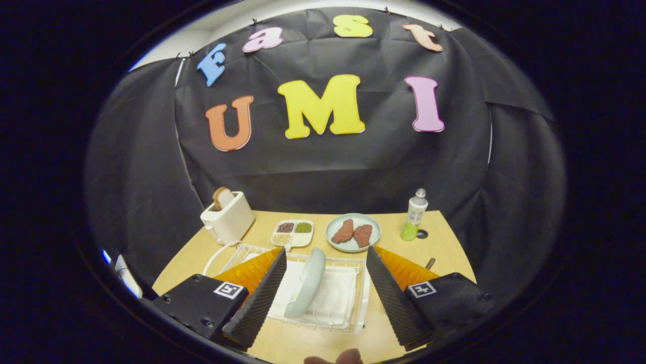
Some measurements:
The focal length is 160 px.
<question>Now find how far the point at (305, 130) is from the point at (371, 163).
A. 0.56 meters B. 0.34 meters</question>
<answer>B.</answer>
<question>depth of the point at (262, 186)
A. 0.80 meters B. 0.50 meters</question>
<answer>A.</answer>
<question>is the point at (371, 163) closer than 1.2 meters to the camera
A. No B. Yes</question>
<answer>B.</answer>
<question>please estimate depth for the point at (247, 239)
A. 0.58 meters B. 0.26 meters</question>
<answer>A.</answer>
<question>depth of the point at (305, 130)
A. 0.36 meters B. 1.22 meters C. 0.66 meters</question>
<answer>C.</answer>
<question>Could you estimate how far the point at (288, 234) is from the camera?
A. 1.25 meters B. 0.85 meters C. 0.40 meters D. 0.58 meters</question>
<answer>D.</answer>
